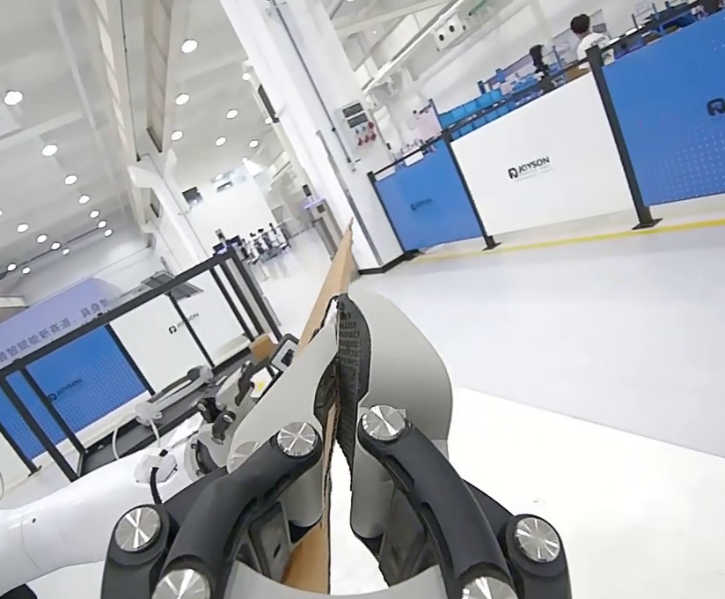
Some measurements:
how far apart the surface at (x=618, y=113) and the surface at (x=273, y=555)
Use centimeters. 333.9 cm
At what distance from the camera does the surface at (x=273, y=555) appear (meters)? 0.079 m
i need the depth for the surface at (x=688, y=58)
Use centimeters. 229.2 cm
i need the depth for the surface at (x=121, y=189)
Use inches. 223.0 in
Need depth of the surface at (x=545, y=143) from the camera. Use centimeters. 322.9 cm
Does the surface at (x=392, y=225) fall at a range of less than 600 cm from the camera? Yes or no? yes
